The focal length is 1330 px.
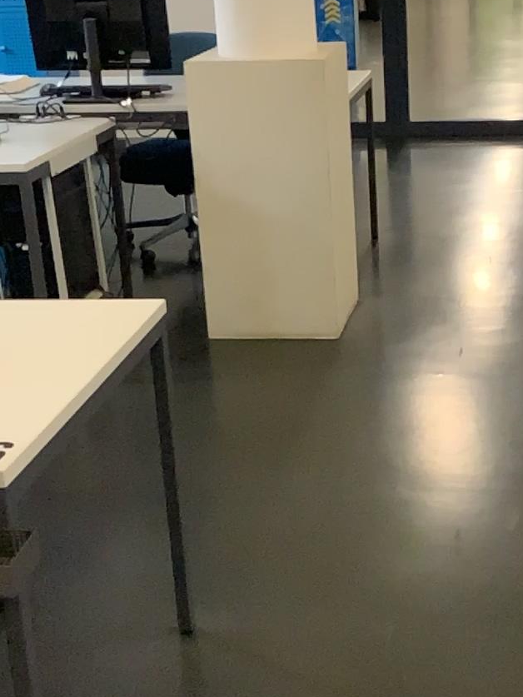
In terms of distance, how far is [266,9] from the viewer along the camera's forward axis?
4.35m

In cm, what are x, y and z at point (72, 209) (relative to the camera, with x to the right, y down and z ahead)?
(-64, -48, 461)

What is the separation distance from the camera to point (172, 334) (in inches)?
180

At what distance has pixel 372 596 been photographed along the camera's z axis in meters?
2.91

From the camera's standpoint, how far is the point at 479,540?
122 inches

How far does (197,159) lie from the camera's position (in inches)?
178

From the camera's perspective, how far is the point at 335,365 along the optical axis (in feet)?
14.1

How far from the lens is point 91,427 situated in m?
3.96

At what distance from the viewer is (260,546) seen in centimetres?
317

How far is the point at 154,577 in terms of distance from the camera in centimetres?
307
